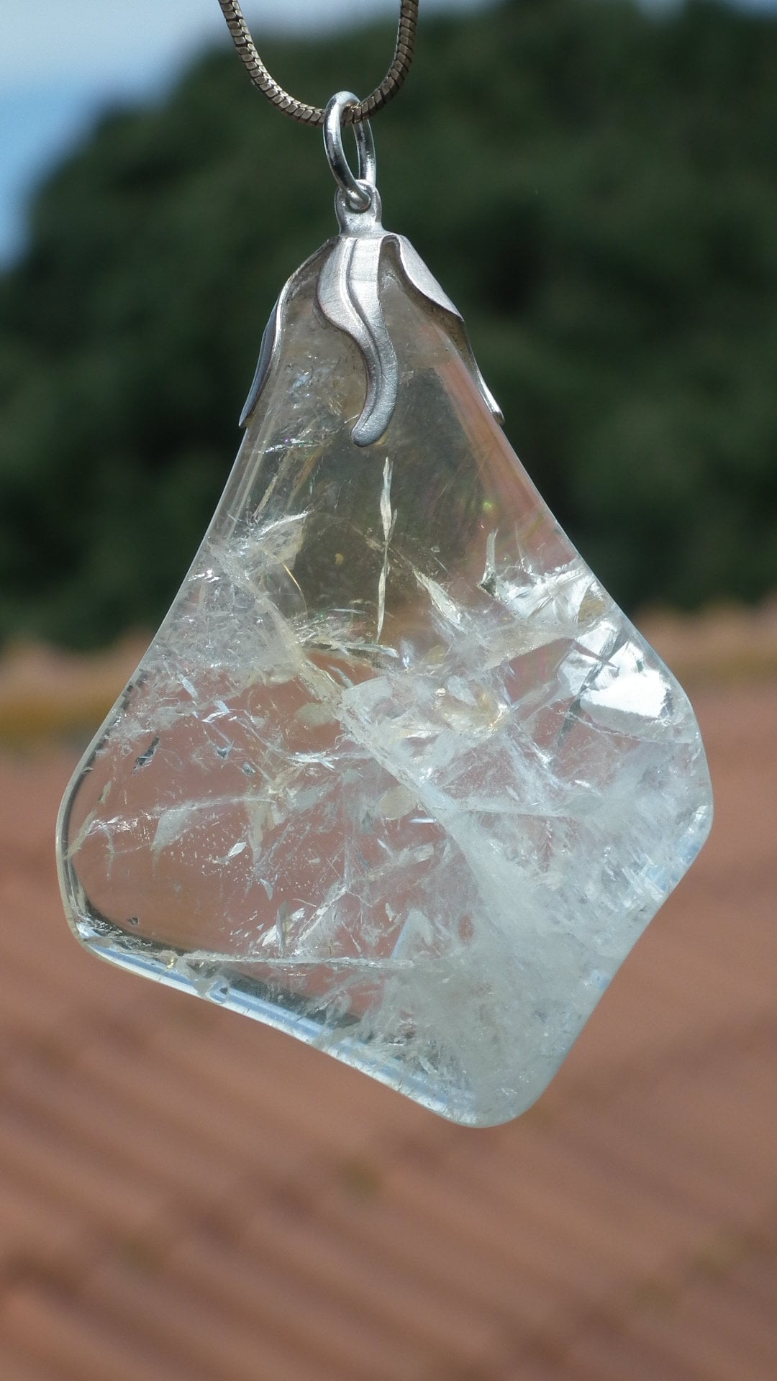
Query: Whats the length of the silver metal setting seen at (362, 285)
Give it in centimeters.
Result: roughly 1.7 cm
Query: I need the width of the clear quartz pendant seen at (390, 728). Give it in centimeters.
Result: roughly 3.0 cm
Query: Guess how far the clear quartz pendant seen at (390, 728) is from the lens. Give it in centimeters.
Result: roughly 10.7 cm
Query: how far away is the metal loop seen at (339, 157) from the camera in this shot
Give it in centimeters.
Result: roughly 10.7 cm
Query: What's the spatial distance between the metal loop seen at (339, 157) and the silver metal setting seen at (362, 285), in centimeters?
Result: roughly 0.6 cm
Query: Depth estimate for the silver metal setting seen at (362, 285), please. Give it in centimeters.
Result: roughly 10.7 cm
